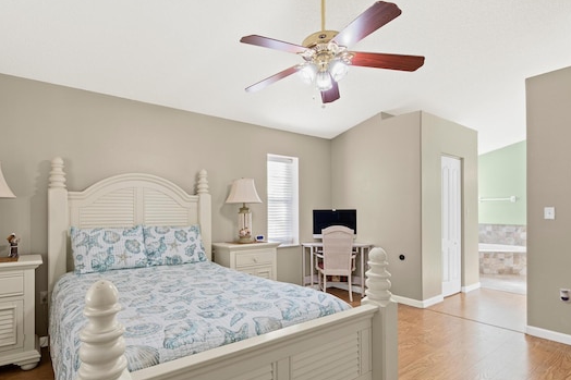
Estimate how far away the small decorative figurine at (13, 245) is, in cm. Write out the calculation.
Endpoints: (13, 233), (12, 258)
True size ≈ 20.3 cm
Apparent size = sqrt((13 - 12)^2 + (258 - 233)^2) = 25 px
Focal length ≈ 330 px
Depth = focal length * true size / apparent size = 330 * 20.3 / 25 = 268.0 cm
